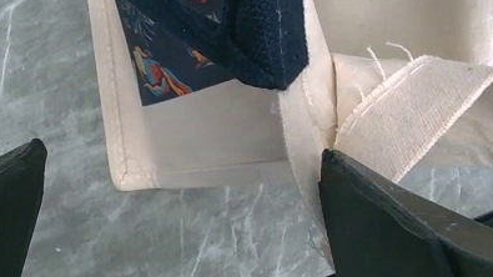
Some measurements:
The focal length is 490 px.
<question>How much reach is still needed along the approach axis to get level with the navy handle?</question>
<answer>1.1cm</answer>
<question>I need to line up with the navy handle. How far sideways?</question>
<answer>right by 2.1cm</answer>
